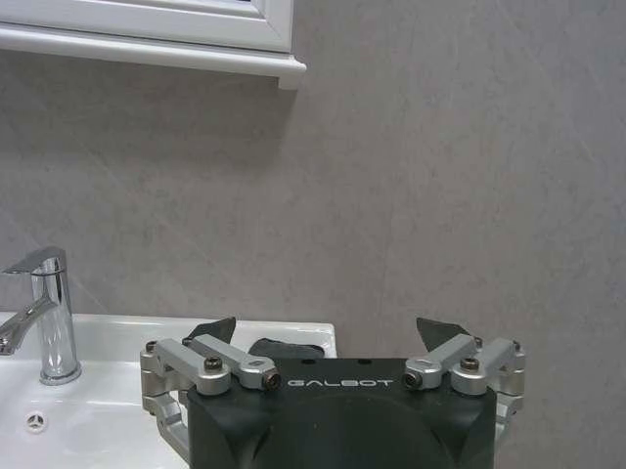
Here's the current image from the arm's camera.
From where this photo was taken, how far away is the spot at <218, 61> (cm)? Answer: 42.5 cm.
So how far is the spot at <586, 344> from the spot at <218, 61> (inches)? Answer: 29.4 in.
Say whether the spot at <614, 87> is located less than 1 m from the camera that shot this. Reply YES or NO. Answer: YES.
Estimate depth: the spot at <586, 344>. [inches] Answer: 26.2 in.
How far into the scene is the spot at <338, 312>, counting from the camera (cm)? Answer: 62.5 cm.
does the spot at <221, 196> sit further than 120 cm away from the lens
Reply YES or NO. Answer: NO.
